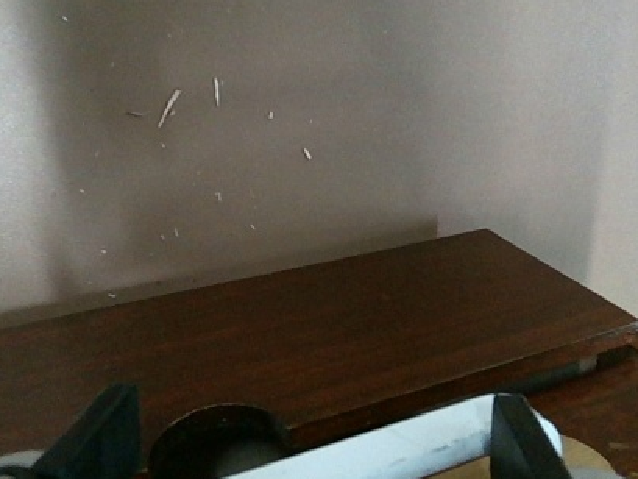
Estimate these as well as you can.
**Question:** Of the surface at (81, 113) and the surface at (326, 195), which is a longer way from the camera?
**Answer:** surface at (326, 195)

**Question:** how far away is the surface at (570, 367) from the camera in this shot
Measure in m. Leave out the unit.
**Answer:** 0.223

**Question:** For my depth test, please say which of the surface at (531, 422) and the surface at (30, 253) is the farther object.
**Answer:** surface at (30, 253)

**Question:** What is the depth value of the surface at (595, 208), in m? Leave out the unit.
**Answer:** 0.352

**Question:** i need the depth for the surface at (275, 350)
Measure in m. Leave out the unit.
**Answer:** 0.223

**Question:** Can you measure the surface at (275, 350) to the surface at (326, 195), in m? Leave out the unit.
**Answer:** 0.090

